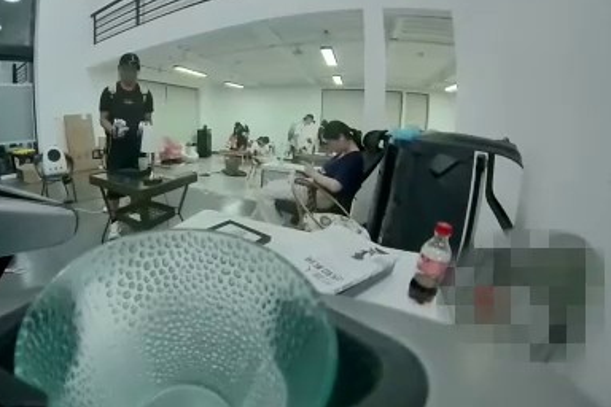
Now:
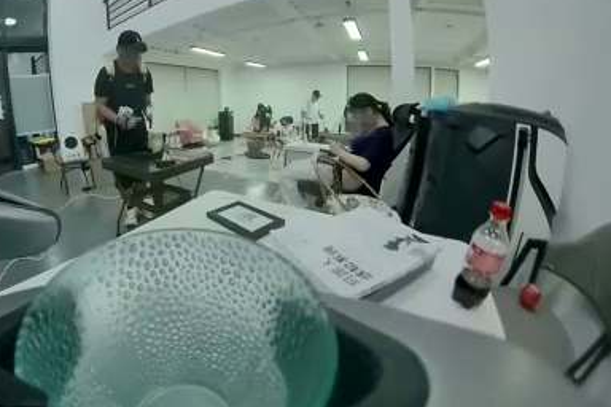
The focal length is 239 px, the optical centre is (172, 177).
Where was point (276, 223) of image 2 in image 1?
[263, 239]
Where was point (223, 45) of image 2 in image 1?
[205, 66]
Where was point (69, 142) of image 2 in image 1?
[52, 154]
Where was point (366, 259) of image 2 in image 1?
[338, 267]
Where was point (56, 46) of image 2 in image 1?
[42, 57]
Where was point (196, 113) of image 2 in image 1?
[175, 130]
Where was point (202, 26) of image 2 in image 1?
[187, 47]
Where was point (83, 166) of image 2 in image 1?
[64, 179]
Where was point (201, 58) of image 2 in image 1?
[183, 76]
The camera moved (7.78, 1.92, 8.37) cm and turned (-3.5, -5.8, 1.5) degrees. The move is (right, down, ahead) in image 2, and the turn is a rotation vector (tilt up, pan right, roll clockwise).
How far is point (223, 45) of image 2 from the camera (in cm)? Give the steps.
Match in image 1: (205, 66)
Lens distortion: too large to triangulate
Depth ≈ 497.6 cm
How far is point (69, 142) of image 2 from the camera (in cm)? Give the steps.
Match in image 1: (52, 154)
Lens distortion: too large to triangulate
Depth ≈ 300.2 cm
